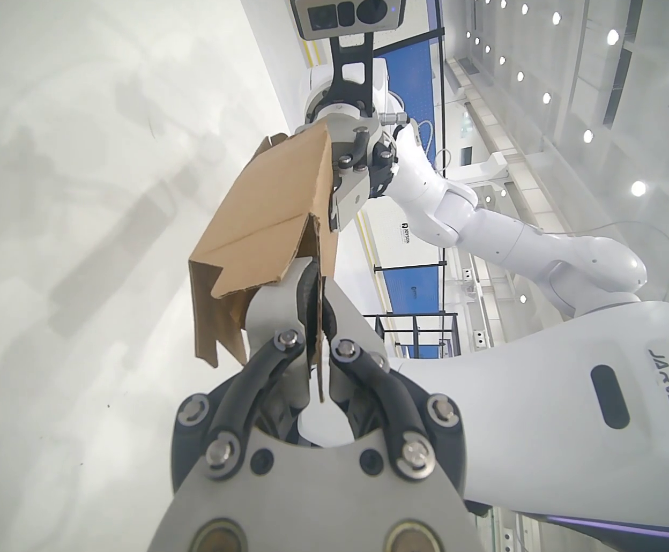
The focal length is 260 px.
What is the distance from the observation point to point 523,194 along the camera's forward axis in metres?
4.730

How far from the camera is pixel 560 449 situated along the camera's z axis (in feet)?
0.894

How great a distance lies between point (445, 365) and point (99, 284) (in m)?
0.478

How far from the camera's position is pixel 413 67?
236.9cm

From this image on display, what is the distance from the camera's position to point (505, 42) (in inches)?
184.65

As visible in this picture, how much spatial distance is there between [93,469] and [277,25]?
267.1 cm

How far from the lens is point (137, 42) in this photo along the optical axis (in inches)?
9.19

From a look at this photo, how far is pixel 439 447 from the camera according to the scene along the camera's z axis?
62 mm

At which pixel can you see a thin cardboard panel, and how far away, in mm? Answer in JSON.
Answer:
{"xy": [272, 218], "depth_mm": 123}

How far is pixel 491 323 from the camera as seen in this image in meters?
5.130

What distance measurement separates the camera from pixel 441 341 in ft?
11.880

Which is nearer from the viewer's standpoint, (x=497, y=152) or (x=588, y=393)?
(x=588, y=393)

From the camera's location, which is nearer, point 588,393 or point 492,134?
point 588,393

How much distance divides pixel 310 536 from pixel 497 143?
652.4 cm

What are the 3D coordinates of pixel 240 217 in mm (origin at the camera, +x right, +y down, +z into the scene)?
(-51, -32, 136)

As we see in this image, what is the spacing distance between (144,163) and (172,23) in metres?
0.190

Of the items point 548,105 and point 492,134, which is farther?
point 492,134

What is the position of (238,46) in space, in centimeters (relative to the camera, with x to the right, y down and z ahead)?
(-15.6, -37.7, 39.9)
